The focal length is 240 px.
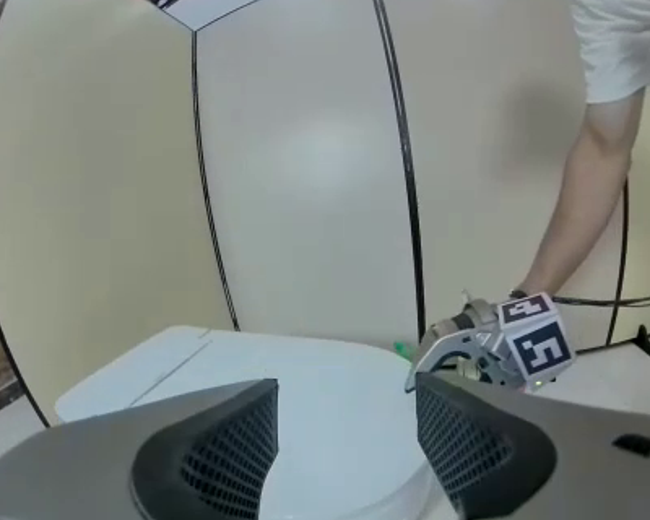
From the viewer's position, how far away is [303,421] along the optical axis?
0.322 m

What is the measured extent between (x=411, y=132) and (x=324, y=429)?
0.854 metres

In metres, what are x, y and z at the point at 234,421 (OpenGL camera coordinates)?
(-0.029, -0.051, -0.068)

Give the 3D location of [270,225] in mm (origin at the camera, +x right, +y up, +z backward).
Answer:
(-223, 142, -992)

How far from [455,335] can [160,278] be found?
0.931 m

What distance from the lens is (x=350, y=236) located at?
2.966 feet

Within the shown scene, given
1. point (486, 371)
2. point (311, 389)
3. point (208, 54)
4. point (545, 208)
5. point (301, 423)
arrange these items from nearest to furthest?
point (486, 371) → point (301, 423) → point (311, 389) → point (545, 208) → point (208, 54)

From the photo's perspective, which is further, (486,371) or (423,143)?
(423,143)

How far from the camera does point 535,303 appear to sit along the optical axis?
211 mm

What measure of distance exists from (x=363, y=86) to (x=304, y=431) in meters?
0.972

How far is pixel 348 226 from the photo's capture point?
896 mm

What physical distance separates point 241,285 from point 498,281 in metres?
1.075

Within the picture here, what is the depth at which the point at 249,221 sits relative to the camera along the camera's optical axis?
1020 millimetres

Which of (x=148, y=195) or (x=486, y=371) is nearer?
(x=486, y=371)

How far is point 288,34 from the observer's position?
0.770 meters

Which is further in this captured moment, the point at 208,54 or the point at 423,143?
the point at 208,54

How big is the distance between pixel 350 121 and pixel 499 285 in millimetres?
809

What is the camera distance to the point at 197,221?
3.308 ft

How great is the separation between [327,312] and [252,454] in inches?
37.56

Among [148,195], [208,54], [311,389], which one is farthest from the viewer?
[208,54]

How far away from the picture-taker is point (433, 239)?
81.3 centimetres

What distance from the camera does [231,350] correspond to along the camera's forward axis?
515mm

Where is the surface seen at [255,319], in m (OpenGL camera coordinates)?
(-0.331, -0.282, -1.145)
